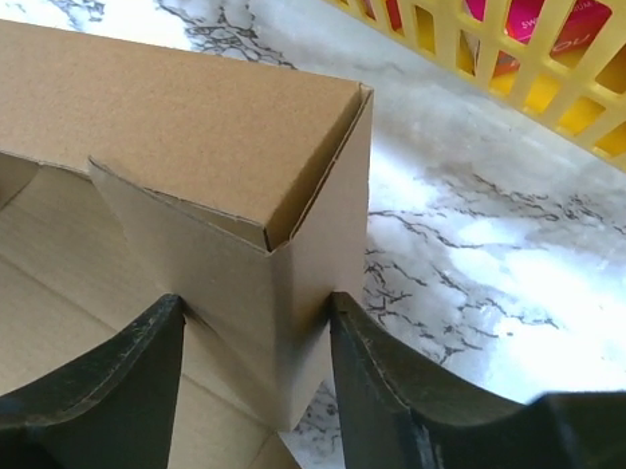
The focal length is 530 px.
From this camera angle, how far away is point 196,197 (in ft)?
0.34

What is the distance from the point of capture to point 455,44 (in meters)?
0.19

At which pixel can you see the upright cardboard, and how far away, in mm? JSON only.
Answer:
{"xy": [274, 272], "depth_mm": 108}

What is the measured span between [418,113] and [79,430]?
0.654 ft

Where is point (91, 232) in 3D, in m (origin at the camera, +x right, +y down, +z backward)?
(-0.098, -0.001, -0.227)

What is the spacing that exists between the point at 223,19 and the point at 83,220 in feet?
0.40

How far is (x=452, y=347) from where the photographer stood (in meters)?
0.22

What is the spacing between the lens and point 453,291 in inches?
8.66

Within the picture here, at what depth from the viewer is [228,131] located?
4.44 inches

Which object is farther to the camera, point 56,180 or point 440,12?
point 56,180

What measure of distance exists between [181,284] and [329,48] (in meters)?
0.15

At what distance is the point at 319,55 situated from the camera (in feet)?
0.81

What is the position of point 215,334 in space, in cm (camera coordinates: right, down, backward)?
(-2.9, 3.0, -15.7)

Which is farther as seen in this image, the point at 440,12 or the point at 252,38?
the point at 252,38

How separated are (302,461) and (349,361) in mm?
135

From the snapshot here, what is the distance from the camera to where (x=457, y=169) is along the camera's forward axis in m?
0.23

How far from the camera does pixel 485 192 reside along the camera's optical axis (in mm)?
223

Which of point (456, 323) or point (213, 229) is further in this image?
point (456, 323)
